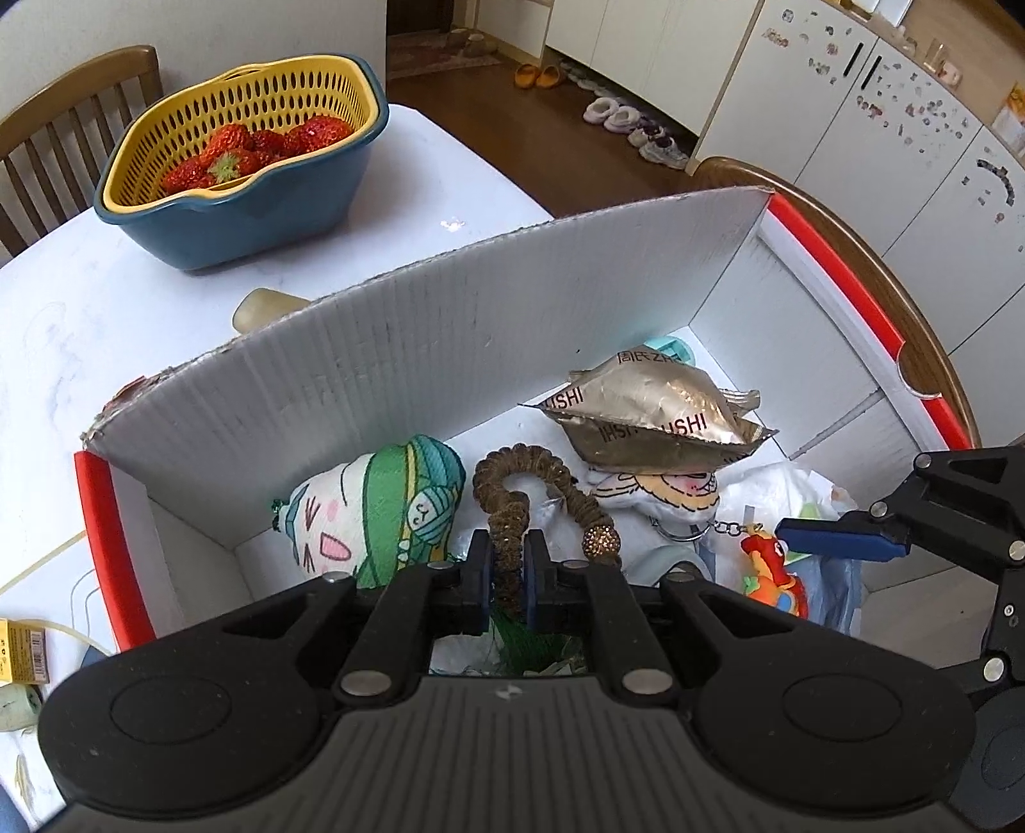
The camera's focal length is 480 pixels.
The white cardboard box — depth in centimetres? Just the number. 15.6
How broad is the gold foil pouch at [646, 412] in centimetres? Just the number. 4.8
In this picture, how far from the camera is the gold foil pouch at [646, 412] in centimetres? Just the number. 17.2
